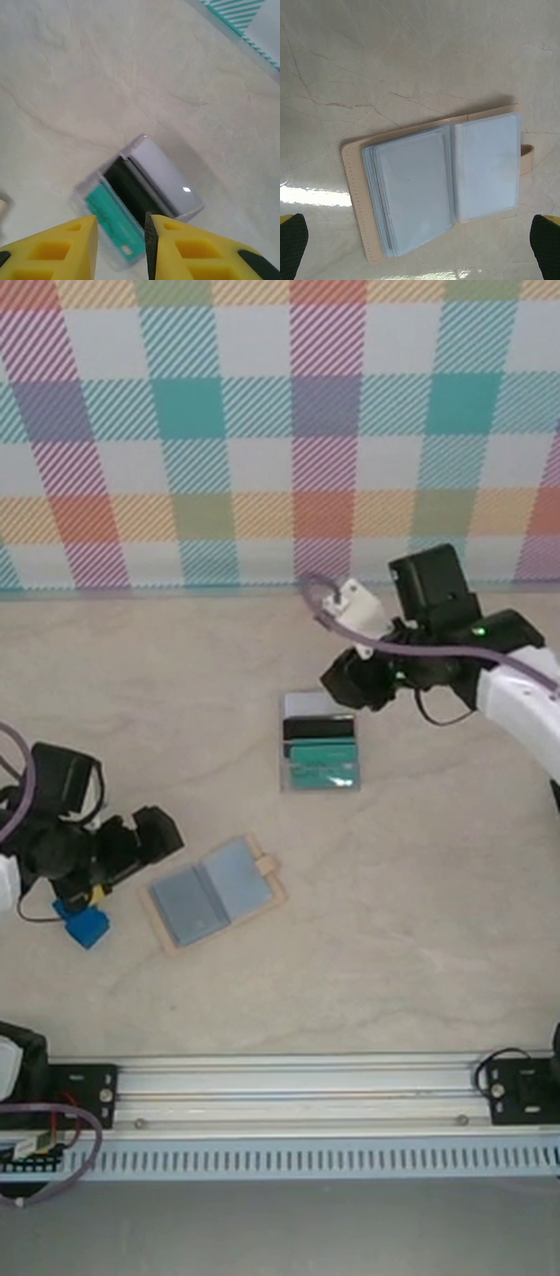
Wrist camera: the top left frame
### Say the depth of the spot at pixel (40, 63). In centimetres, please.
That's 35.9 centimetres.

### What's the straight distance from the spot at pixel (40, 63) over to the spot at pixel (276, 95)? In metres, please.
That's roughly 0.375 metres.

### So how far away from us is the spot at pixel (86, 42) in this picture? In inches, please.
I'd say 15.0 inches.

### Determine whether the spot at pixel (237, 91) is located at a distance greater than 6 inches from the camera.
Yes.

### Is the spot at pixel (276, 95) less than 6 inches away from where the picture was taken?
No.

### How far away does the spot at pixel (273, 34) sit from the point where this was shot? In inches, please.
Close to 14.9 inches.

